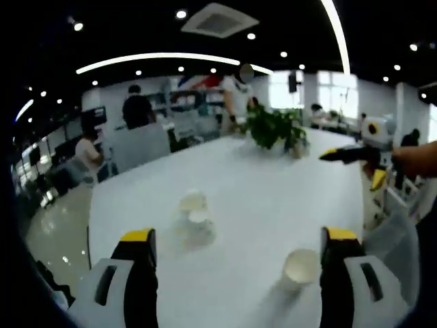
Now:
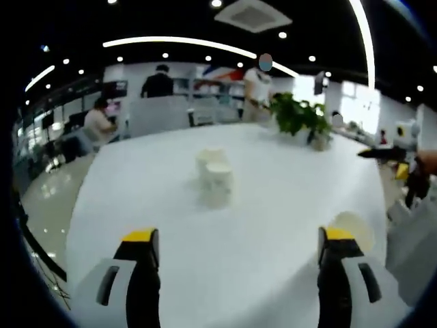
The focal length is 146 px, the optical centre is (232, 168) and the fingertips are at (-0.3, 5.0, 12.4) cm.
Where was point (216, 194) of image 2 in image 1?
[199, 236]
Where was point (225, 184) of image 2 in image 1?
[205, 228]
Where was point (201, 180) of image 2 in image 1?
[187, 222]
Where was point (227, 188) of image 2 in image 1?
[207, 230]
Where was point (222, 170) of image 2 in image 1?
[201, 220]
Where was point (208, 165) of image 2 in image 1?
[190, 216]
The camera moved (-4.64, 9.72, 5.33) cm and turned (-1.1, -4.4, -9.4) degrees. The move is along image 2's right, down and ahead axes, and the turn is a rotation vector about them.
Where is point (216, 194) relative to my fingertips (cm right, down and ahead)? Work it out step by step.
Same point in image 1: (199, 236)
Lens distortion: too large to triangulate
Depth ≈ 28.9 cm
Right of the camera ≈ -3.2 cm
Down from the camera ≈ 5.3 cm
Offset = (right, down, depth) − fingertips = (-3.2, 5.3, 28.9) − (-0.3, 5.0, 12.4) = (-2.9, 0.3, 16.5) cm
If I closed now, would that point be between the fingertips? no
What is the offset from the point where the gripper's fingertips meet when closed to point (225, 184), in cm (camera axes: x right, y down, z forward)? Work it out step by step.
Same point in image 1: (205, 228)
Lens distortion: too large to triangulate
Depth ≈ 28.3 cm
Right of the camera = (x − centre x) × depth / focal length = (225 − 232) × 28.3 / 146 = -1.4 cm
Down from the camera = (y − centre y) × depth / focal length = (184 − 168) × 28.3 / 146 = 3.1 cm
Offset = (right, down, depth) − fingertips = (-1.4, 3.1, 28.3) − (-0.3, 5.0, 12.4) = (-1.1, -1.9, 15.9) cm
If I closed now, would that point be between the fingertips? no
